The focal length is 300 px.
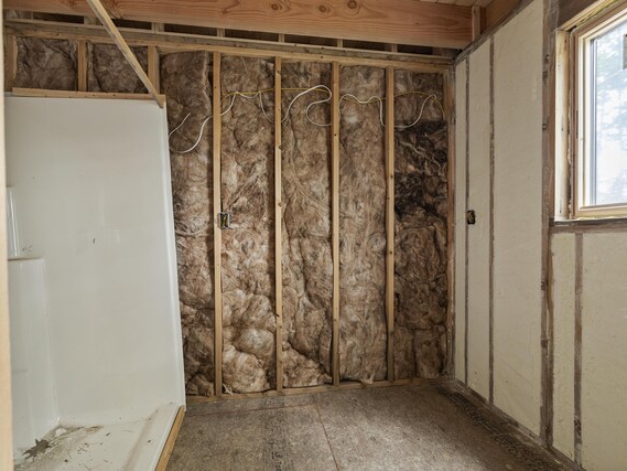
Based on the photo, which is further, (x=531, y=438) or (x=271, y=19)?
(x=271, y=19)

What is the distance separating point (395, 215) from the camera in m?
2.32

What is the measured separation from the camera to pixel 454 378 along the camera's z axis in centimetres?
232

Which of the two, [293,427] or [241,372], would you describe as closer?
[293,427]

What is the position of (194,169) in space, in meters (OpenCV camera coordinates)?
(-0.83, -0.46, 2.12)

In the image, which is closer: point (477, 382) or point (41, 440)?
point (41, 440)

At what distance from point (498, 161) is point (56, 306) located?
2766 mm

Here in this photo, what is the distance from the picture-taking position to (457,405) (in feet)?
6.65

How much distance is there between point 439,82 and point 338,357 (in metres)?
2.25

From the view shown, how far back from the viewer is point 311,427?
1.83 m

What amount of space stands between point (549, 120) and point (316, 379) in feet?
7.11

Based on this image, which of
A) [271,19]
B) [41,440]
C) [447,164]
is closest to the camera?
[41,440]

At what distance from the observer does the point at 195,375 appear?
2144mm

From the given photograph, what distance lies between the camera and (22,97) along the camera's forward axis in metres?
1.77

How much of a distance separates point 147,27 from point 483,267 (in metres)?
2.84

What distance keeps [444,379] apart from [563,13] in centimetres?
238

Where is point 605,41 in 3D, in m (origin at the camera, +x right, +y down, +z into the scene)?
(1.37, -0.91, 1.41)

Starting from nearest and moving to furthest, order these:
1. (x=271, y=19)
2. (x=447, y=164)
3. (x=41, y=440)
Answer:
(x=41, y=440) < (x=271, y=19) < (x=447, y=164)

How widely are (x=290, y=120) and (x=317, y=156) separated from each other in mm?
323

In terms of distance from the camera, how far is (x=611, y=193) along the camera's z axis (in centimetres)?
139

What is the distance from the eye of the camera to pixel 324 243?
7.41 ft

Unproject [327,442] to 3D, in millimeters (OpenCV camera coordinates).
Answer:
(81, 1158, 1697)

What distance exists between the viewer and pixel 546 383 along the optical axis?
158 cm
